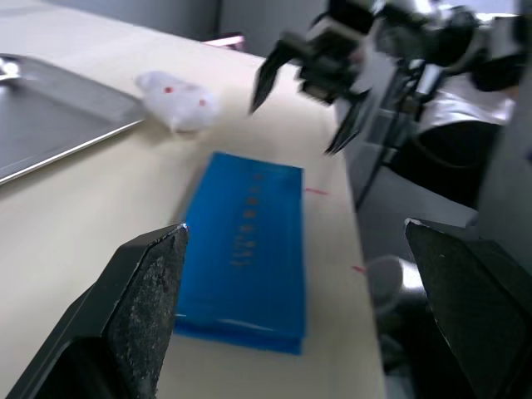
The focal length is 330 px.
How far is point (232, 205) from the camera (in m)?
0.233
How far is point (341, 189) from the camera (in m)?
0.320
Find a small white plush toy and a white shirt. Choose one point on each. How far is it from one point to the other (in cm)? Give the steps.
Small white plush toy: pixel (184, 105), depth ≈ 32.2 cm
White shirt: pixel (459, 101), depth ≈ 112.4 cm
Difference in the image plane ≈ 79.1 cm
Depth difference = 112.4 − 32.2 = 80.2 cm
Distance = √(difference in the image plane² + depth difference²) = √(79.1² + 80.2²) = 112.6 cm
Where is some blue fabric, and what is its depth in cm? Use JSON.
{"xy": [243, 282], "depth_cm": 17.9}
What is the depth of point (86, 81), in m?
0.359
